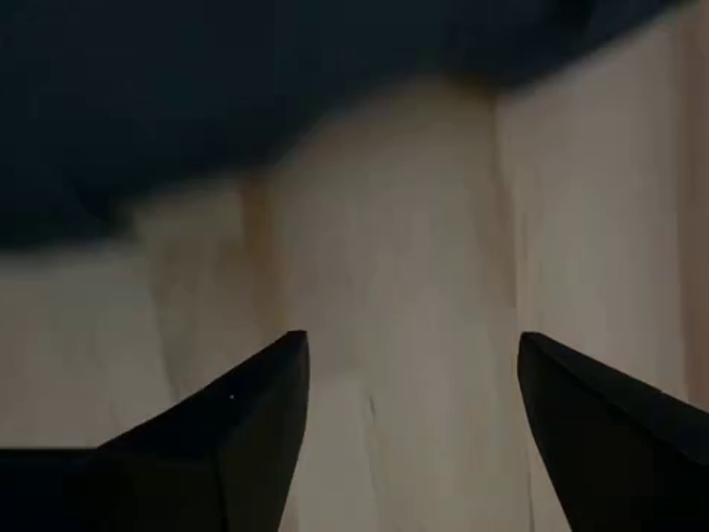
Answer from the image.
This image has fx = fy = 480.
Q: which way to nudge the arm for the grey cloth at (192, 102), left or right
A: From what I can see, left.
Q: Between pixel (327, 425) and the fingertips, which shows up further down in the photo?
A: Pixel (327, 425) is further down in the photo.
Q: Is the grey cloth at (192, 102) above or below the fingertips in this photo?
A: The grey cloth at (192, 102) appears above the fingertips in the photo.
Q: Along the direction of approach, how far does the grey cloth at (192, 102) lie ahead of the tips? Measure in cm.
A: That'd be 14.8 cm.
